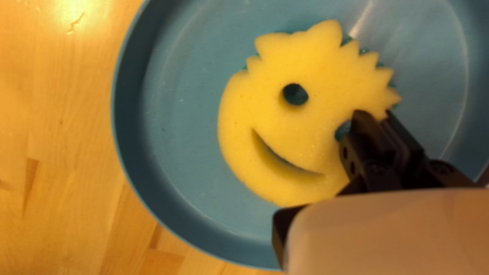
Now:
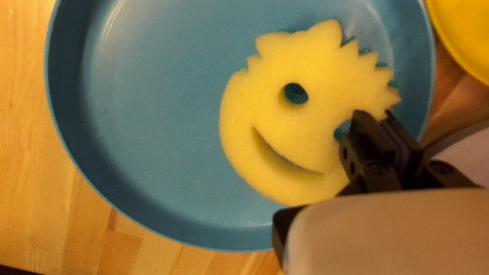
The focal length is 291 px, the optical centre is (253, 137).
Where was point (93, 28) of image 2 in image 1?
[160, 45]
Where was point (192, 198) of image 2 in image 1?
[242, 216]
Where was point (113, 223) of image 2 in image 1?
[156, 241]
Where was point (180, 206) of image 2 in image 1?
[229, 224]
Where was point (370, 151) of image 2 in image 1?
on the gripper
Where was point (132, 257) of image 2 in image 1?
out of view
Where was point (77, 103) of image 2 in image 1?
[135, 122]
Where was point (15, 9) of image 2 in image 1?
[77, 24]
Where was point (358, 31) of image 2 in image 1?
[433, 50]
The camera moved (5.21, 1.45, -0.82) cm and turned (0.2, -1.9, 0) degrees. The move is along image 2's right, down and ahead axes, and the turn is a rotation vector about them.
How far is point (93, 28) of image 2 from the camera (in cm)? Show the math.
Match in image 1: (160, 45)
Lens distortion: small
With the camera's turn undone = (160, 45) rotated by (-0.2, 1.9, 0) degrees = (171, 47)
Shift in x = 171 − 93 = 78 px
Pixels from centre = 171 − 253 = -82 px
Depth = (focal length × move right − pixels from centre × move ahead) ÷ shift = (291 × 5.21 − (-82) × (-0.82)) ÷ 78 = (1516.11 − 67.24) ÷ 78 = 1448.87 ÷ 78 = 18.6 cm
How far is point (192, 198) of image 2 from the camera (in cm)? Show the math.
Match in image 1: (242, 216)
Lens distortion: small
With the camera's turn undone = (242, 216) rotated by (-0.2, 1.9, 0) degrees = (252, 217)
Shift in x = 252 − 192 = 60 px
Pixels from centre = 252 − 253 = -1 px
Depth = (focal length × move right − pixels from centre × move ahead) ÷ shift = (291 × 5.21 − (-1) × (-0.82)) ÷ 60 = (1516.11 − 0.82) ÷ 60 = 1515.29 ÷ 60 = 25.3 cm
